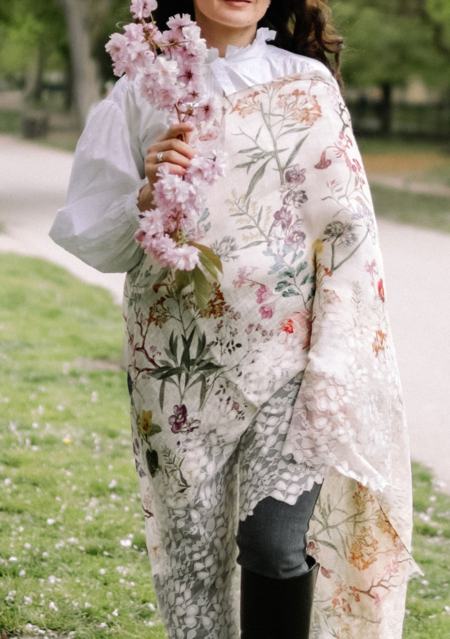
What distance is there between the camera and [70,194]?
2.65 meters

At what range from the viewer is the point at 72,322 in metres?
9.33

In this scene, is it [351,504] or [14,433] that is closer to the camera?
[351,504]

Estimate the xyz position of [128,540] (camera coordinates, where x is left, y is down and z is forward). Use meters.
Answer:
(0.41, 0.94, 4.71)

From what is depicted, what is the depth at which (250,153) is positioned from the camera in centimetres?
250

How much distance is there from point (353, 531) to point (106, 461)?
320 cm

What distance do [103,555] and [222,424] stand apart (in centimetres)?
218

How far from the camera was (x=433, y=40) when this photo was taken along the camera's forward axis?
31.0 meters

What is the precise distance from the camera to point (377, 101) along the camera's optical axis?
46914mm

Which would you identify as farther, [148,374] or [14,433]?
[14,433]

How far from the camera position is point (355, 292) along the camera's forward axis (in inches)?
97.6

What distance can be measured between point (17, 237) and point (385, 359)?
12.7m

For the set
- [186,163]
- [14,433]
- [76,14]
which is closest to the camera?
[186,163]

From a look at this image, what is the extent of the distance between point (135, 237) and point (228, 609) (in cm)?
97

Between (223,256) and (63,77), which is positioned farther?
(63,77)

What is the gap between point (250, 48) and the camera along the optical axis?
2.69 m

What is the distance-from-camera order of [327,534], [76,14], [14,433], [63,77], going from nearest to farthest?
[327,534] < [14,433] < [76,14] < [63,77]

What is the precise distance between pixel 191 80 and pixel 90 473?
3.49 m

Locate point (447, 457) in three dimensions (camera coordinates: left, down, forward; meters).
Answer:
(-1.26, 0.78, 6.25)

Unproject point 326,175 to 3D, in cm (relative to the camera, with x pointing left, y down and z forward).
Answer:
(-23, -32, 250)

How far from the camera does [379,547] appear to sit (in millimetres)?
2677

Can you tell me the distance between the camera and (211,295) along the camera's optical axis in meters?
2.47

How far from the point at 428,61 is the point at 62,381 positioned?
28.8 m
